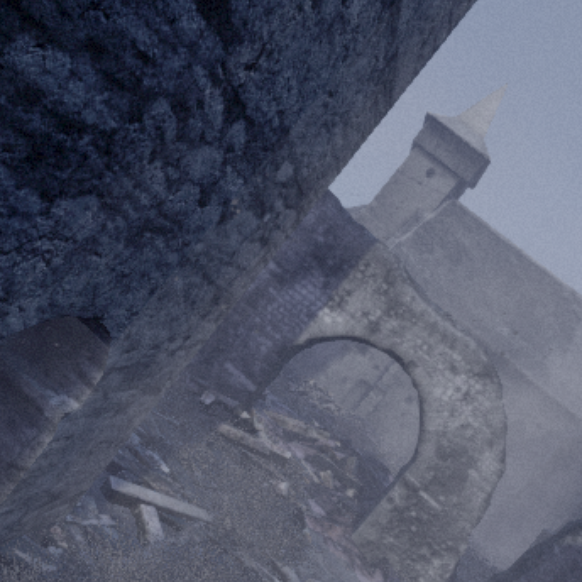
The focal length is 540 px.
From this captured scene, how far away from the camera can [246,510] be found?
6.32 metres

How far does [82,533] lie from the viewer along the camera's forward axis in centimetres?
409

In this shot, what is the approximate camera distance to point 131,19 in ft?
5.35

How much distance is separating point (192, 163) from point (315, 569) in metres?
5.91

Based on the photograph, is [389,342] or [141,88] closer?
[141,88]

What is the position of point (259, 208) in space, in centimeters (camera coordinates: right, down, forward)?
(-17, -46, 330)

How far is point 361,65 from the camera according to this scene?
3158 mm

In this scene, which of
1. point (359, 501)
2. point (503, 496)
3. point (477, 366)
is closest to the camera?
point (477, 366)

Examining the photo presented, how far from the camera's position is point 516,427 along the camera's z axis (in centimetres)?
2587

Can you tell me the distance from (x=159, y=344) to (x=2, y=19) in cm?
227

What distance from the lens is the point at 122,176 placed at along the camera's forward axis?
2038mm

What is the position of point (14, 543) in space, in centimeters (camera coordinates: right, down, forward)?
(-180, 167, 349)

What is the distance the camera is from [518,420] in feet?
85.0

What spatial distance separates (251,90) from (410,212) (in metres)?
29.2

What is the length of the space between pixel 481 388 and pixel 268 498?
392cm

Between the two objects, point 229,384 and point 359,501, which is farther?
point 359,501

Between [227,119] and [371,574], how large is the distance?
751 centimetres

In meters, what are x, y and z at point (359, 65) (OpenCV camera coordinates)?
(0.39, -1.21, 3.14)

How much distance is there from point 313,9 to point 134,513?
14.8 ft

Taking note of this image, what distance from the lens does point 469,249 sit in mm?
29843

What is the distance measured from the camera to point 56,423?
293 cm

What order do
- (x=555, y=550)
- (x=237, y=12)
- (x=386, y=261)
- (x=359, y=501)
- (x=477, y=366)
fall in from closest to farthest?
(x=237, y=12)
(x=555, y=550)
(x=477, y=366)
(x=386, y=261)
(x=359, y=501)
